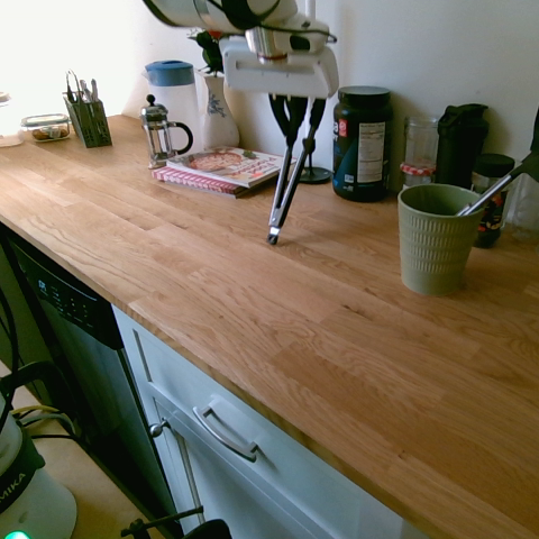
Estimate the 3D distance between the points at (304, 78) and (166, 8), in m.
0.216
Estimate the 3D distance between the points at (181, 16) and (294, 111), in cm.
23.6
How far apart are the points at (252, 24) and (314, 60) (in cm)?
12.2
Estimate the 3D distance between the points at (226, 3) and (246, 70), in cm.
19.4
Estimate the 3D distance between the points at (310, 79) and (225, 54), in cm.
15.2
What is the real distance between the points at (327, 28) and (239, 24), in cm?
15.7
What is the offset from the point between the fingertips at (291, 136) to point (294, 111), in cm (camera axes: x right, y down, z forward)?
1.1, -2.8, -5.1
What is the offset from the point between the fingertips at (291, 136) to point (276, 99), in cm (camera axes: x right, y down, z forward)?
-2.0, -4.6, -6.1
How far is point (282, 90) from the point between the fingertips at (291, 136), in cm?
10.0
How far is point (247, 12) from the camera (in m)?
0.555
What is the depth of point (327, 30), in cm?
66.3
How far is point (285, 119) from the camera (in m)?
0.785
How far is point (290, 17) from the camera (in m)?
0.642
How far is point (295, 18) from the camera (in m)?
0.651
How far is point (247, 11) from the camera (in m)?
0.554
